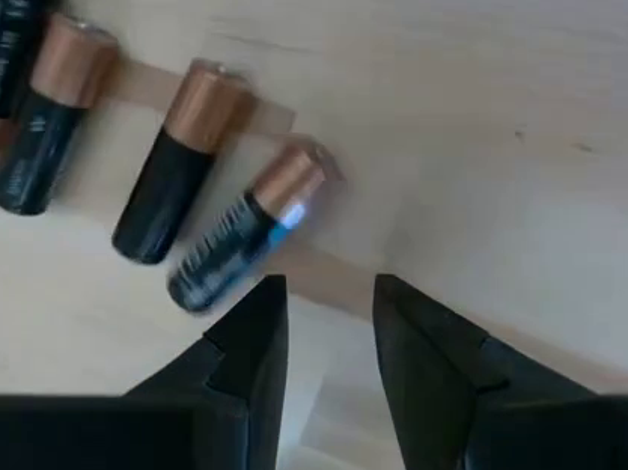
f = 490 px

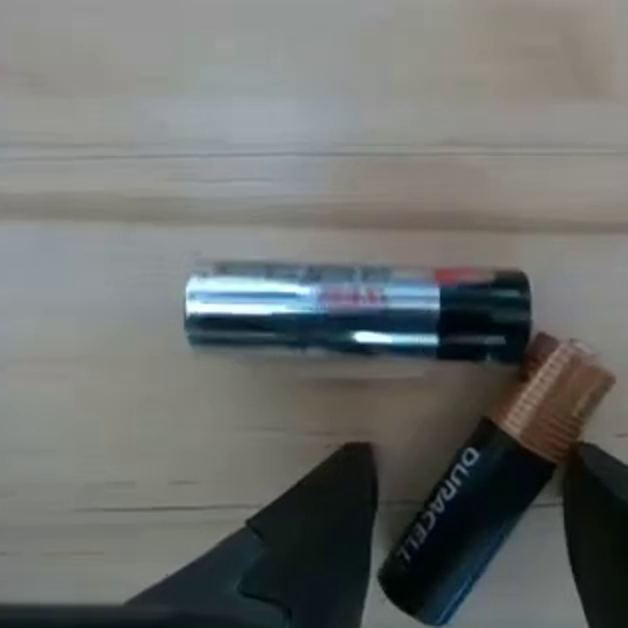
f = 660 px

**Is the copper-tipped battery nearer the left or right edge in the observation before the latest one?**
left

